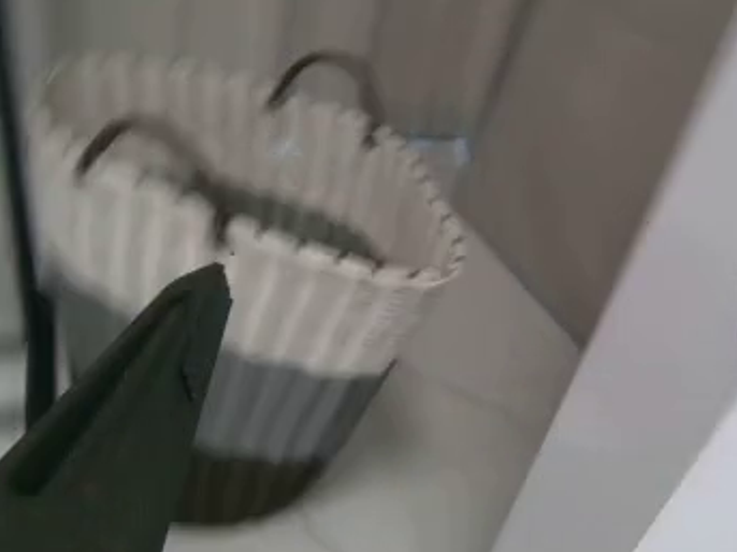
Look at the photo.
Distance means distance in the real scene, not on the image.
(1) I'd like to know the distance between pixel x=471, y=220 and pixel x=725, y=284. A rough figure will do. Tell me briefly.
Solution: The 3D distance between pixel x=471, y=220 and pixel x=725, y=284 comes to 129 cm.
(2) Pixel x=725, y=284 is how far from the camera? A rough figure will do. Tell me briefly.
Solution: The distance from the camera to pixel x=725, y=284 is 38 cm.
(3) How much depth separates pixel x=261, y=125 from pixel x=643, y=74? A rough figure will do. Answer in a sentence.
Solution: With pixel x=261, y=125 set to zero depth, pixel x=643, y=74 sits at 31 cm.
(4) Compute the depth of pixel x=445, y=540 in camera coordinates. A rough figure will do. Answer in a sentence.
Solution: In this image, the depth of pixel x=445, y=540 is roughly 91 cm.
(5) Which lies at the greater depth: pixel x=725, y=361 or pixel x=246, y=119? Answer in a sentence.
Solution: Between pixel x=725, y=361 and pixel x=246, y=119, the greater distance from the camera belongs to pixel x=246, y=119.
